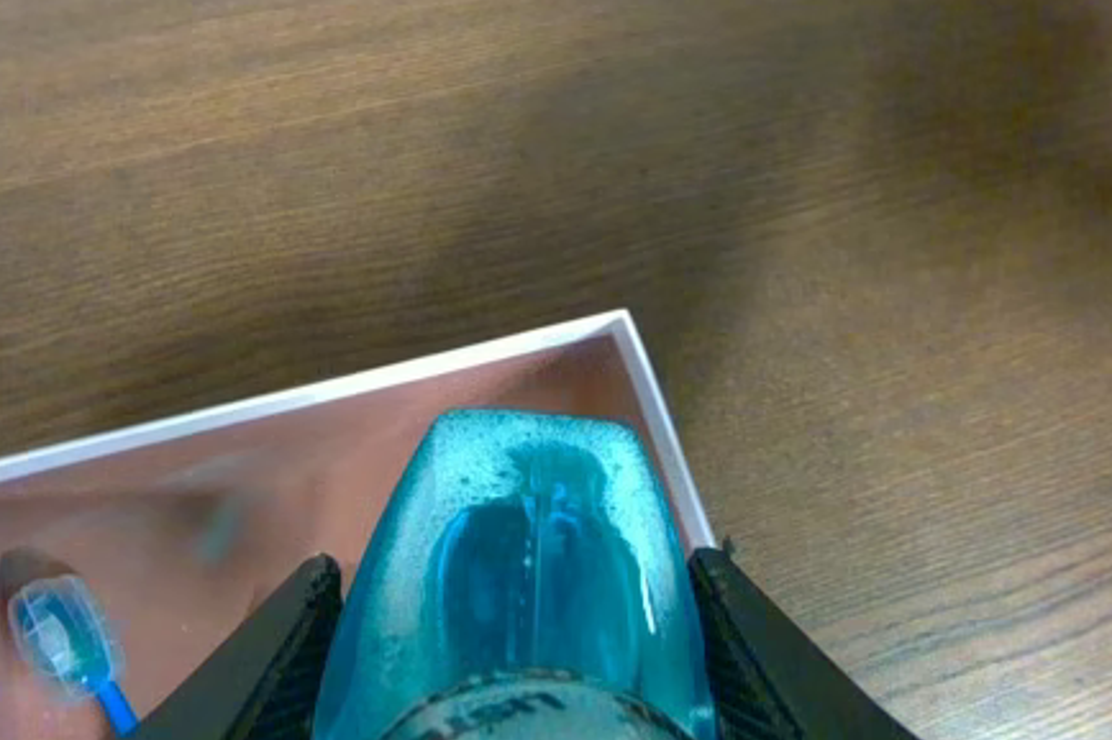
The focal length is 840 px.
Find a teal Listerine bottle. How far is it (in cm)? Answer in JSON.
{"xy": [516, 646], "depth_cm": 7.6}
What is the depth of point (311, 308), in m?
0.31
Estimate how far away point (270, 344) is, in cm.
30.0
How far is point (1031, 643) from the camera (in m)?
0.29
